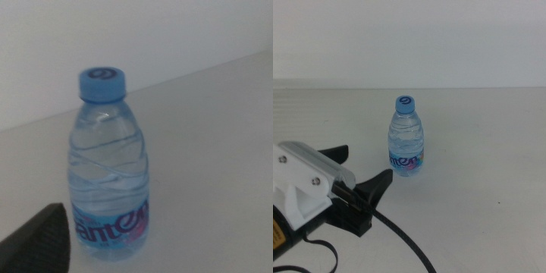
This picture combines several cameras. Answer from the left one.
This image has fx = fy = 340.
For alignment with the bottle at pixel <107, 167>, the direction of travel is left.
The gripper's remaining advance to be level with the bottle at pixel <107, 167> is 11.3cm.
